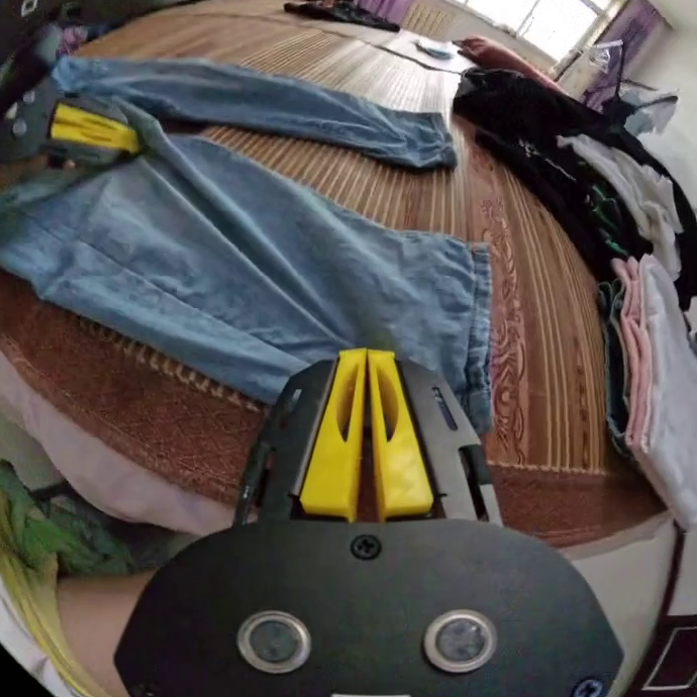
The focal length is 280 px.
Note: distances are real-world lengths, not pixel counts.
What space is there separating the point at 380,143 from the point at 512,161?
248 mm

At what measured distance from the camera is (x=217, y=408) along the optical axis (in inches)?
7.36

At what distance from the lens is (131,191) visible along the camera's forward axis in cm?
22.6

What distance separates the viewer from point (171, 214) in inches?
8.90

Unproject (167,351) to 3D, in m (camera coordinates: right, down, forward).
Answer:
(-0.132, 0.004, 0.185)

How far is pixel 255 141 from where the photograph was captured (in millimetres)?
300

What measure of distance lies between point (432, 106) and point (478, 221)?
39.0 centimetres

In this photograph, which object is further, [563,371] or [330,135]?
[330,135]

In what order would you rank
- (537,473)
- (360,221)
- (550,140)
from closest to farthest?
(537,473), (360,221), (550,140)

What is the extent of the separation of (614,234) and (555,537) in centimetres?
49.4

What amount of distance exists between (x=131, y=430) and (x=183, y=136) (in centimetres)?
34.8

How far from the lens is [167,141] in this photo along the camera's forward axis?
0.782ft

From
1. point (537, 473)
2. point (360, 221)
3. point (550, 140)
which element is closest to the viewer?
point (537, 473)

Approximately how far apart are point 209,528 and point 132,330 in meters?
0.150

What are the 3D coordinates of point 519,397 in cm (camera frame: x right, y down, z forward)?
(14.1, 4.4, 20.9)

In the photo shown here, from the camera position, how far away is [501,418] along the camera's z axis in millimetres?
200

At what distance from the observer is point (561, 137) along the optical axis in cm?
40.6

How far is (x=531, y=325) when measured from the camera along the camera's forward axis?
241mm

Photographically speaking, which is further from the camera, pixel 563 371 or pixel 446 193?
pixel 446 193

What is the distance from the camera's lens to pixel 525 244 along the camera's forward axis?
0.295 metres

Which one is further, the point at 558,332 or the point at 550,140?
the point at 550,140

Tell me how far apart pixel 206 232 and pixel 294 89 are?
0.305m

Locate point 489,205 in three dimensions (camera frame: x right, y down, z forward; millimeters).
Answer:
(184, -184, 313)
